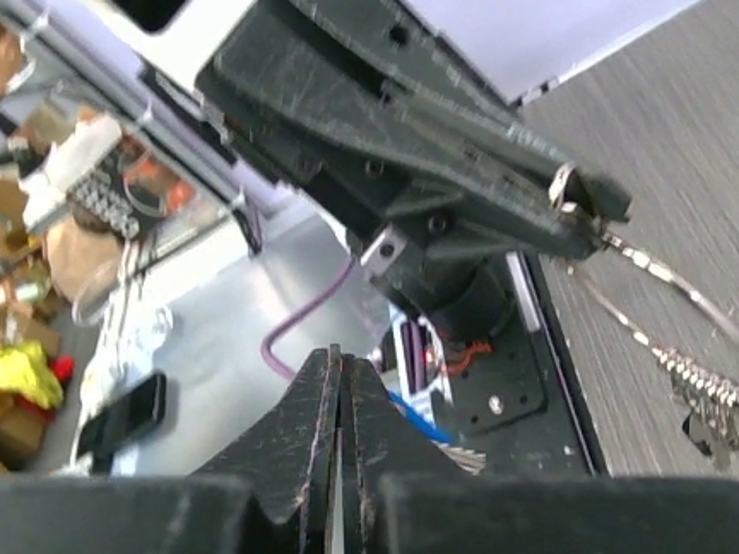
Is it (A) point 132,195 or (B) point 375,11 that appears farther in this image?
(A) point 132,195

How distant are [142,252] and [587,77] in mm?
672

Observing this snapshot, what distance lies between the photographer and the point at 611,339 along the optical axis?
0.48 metres

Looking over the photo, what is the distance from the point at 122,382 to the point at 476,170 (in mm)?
745

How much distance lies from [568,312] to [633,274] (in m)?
0.05

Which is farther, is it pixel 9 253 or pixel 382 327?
pixel 9 253

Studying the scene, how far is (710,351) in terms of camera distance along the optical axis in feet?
1.41

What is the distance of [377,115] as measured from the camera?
0.20 metres

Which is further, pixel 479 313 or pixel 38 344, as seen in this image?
pixel 38 344

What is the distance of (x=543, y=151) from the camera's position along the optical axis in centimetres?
17.4

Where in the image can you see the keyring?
(678,288)

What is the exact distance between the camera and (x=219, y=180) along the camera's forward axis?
0.78 metres

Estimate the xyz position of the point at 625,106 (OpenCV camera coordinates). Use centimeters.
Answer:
(22.4, -14.9, 59.3)

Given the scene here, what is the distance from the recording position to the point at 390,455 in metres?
0.09

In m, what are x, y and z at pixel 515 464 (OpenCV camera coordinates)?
(0.100, 0.129, 0.461)

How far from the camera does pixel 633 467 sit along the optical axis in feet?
1.37

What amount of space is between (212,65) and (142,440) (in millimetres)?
624

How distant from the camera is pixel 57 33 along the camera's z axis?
0.64 meters
